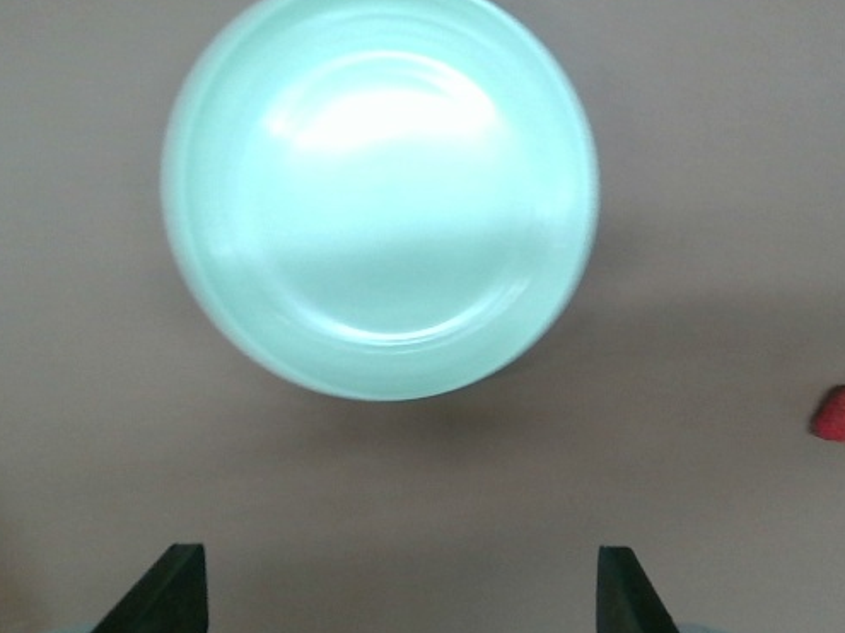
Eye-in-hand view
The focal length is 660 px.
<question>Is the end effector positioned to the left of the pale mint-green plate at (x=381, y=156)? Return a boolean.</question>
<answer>false</answer>
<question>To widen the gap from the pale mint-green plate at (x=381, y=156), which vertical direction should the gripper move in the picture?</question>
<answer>down</answer>
